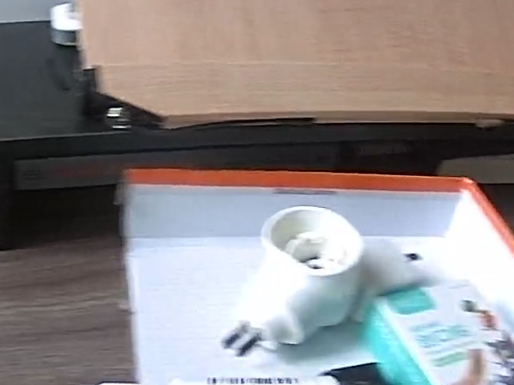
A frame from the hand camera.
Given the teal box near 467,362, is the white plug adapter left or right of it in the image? left
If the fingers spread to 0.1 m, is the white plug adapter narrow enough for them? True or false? true
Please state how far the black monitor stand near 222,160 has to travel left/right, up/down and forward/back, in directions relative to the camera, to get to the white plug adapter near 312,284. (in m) 0.044 m to the right / 0.073 m down / 0.082 m back
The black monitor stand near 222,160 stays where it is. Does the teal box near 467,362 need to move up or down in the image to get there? up
